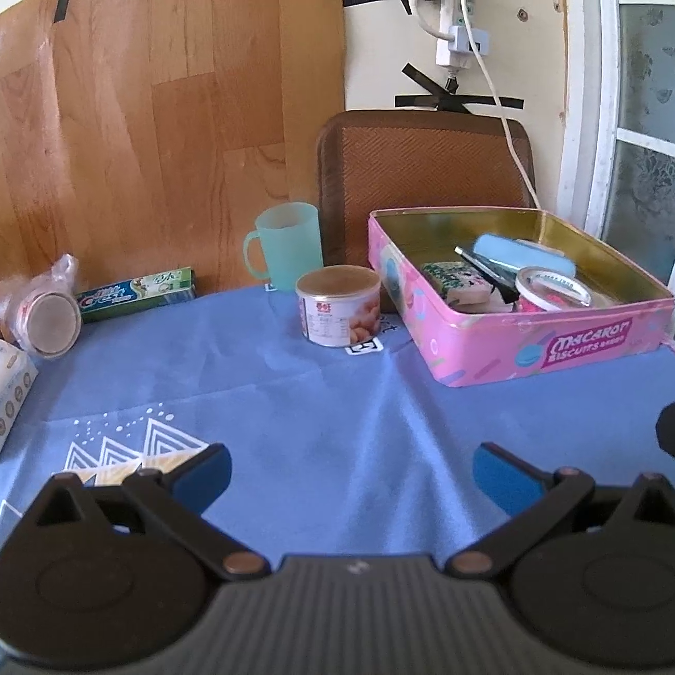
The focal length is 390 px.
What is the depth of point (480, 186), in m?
0.556
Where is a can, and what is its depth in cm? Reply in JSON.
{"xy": [337, 296], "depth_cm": 36.2}
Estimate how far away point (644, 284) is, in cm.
37.9
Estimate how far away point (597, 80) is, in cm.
45.5
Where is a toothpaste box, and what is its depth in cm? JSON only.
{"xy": [173, 286], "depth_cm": 48.7}
